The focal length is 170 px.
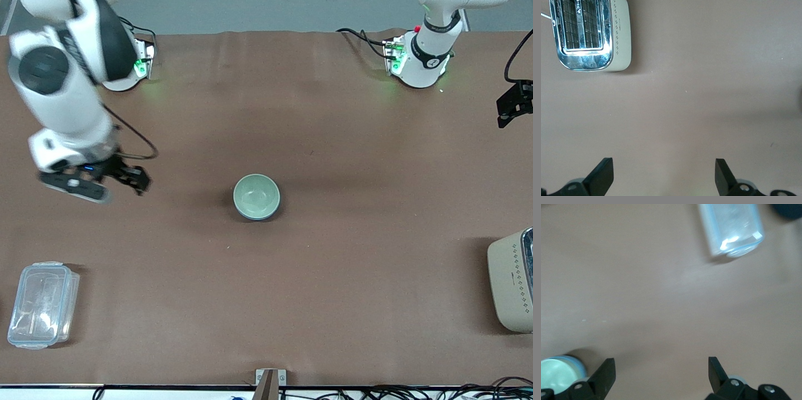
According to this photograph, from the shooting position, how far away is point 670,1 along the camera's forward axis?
578 millimetres

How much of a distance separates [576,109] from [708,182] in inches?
23.07

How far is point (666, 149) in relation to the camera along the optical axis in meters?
0.66

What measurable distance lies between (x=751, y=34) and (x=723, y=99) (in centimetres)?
23.2

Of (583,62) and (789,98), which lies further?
(789,98)

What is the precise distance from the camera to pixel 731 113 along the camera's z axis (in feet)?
2.04

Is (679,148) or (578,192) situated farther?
(679,148)

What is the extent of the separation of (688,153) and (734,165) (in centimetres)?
18.0

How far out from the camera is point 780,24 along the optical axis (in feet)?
1.84

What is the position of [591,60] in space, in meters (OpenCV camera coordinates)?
(-0.207, -0.097, 0.455)

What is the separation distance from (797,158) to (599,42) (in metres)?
0.77

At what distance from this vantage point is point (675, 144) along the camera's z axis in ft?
2.15

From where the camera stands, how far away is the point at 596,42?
47.6 cm

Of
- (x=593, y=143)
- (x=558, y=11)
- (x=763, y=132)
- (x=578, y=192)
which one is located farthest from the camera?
(x=593, y=143)

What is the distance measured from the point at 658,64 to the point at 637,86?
0.11m

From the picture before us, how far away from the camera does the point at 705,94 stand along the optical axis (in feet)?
2.03

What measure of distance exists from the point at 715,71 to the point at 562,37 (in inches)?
18.32

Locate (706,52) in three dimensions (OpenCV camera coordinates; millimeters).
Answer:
(121, -153, 594)

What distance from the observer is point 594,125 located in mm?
670

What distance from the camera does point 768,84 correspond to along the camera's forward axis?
0.59 m

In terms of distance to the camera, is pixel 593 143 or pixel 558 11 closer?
pixel 558 11

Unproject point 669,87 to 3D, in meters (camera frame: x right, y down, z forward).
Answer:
(-0.008, -0.036, 0.624)

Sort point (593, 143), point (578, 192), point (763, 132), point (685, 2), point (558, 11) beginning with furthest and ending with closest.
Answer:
1. point (593, 143)
2. point (763, 132)
3. point (685, 2)
4. point (558, 11)
5. point (578, 192)
